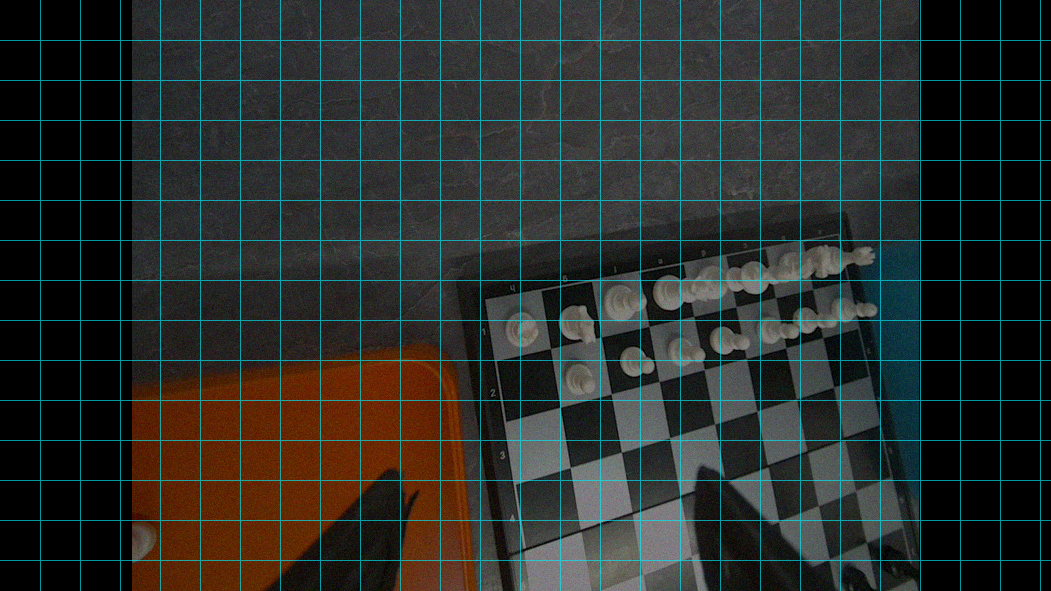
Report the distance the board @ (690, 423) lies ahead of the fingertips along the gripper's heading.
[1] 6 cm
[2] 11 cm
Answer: [2]
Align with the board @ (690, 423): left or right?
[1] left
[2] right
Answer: [2]
